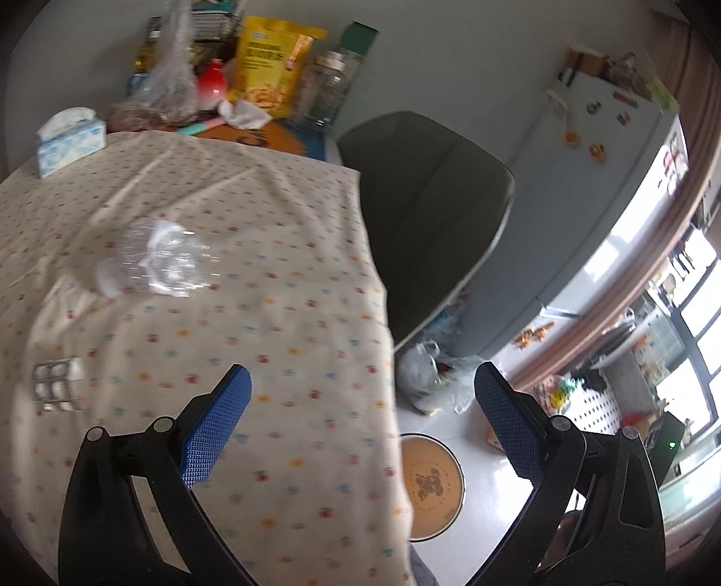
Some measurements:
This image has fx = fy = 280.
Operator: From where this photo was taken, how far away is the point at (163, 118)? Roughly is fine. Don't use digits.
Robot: three hundred eighty-four millimetres
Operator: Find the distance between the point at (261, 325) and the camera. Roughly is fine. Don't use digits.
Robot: two hundred nineteen millimetres
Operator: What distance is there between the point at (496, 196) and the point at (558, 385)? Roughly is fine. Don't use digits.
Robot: one thousand three hundred eighty-five millimetres
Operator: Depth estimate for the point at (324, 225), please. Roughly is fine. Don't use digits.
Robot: three hundred fifty-one millimetres
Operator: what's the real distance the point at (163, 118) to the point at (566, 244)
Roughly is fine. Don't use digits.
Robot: one thousand one hundred sixty-one millimetres
